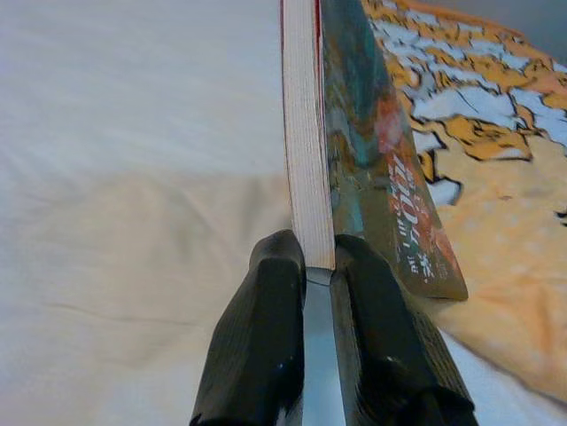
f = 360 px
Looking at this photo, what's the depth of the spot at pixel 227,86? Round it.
About 42cm.
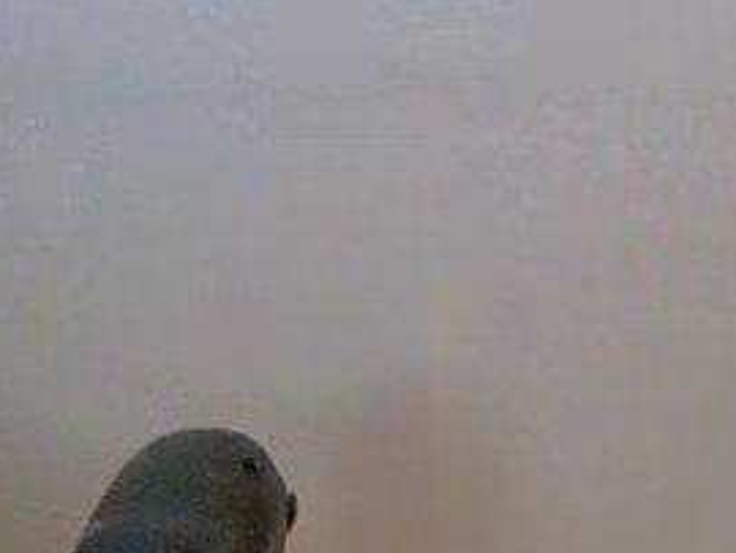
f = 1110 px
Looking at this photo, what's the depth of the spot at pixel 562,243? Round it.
About 47cm.
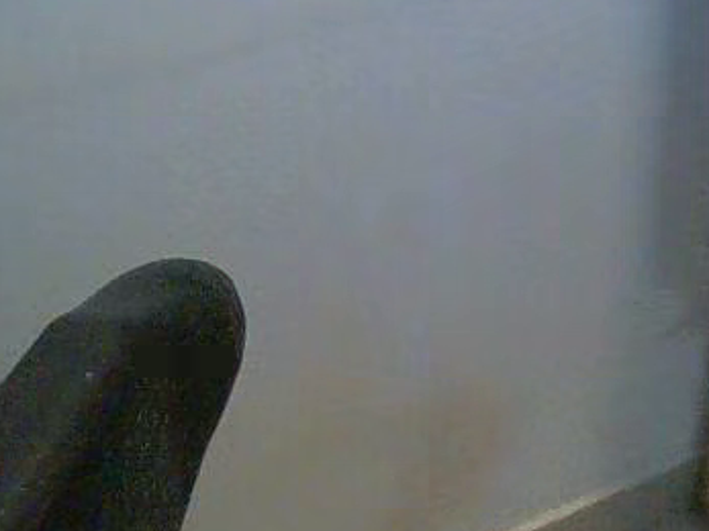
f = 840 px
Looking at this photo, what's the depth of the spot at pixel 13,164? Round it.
About 49cm.
